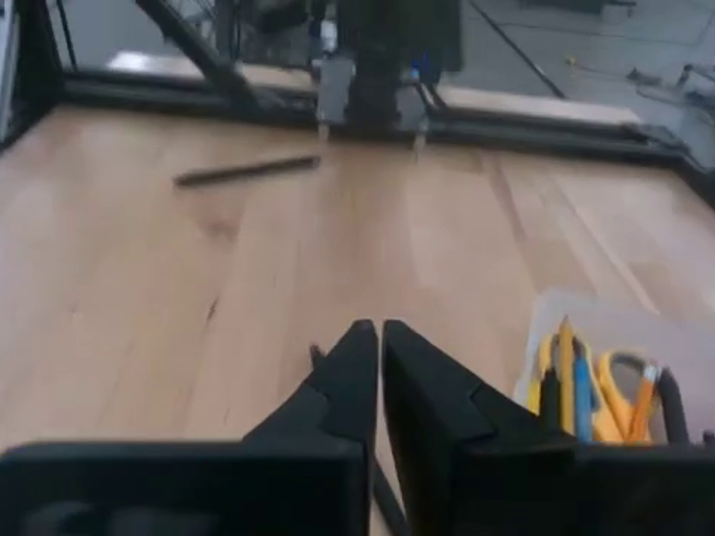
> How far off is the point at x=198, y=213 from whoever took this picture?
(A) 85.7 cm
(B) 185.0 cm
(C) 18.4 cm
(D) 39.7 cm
D
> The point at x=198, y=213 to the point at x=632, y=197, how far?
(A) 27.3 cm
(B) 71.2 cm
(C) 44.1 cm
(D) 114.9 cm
C
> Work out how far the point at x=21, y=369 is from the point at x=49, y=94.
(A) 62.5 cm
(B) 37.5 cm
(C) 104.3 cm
B
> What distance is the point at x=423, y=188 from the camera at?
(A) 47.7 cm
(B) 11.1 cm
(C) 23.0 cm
A
